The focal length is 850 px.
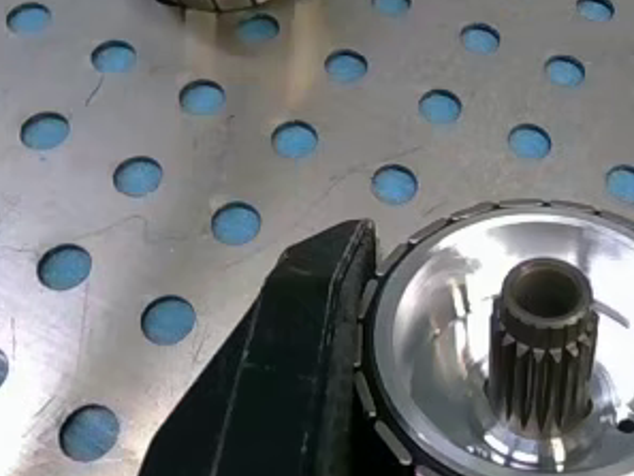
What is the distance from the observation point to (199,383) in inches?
2.85

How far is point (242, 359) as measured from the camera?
0.074 metres

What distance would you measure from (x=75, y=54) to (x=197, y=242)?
3.9 centimetres

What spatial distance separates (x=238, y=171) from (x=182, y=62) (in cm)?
2.2

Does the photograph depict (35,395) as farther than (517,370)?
Yes

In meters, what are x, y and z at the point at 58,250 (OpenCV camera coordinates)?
(-0.034, 0.002, 0.117)

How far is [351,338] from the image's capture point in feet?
0.268

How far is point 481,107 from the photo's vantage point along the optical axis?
4.99 inches

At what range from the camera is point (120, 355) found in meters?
0.110

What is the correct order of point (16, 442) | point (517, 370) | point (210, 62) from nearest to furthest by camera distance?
1. point (517, 370)
2. point (16, 442)
3. point (210, 62)

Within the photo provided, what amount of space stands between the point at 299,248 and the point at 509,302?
28mm

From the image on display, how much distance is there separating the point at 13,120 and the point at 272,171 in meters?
0.039

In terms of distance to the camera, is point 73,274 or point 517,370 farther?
point 73,274

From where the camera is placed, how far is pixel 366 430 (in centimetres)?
7.8

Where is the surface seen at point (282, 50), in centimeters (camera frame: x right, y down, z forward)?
(-0.5, -3.0, 13.2)

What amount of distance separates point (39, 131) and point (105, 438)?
4.8cm

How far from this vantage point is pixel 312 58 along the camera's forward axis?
0.132 meters

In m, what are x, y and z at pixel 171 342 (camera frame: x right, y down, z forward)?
(-0.018, 0.013, 0.111)

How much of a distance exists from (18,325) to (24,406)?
1.1 centimetres

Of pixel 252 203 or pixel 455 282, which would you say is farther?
pixel 252 203

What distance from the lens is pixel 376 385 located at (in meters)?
0.078

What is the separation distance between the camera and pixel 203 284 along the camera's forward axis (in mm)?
114

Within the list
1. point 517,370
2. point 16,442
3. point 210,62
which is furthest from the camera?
point 210,62
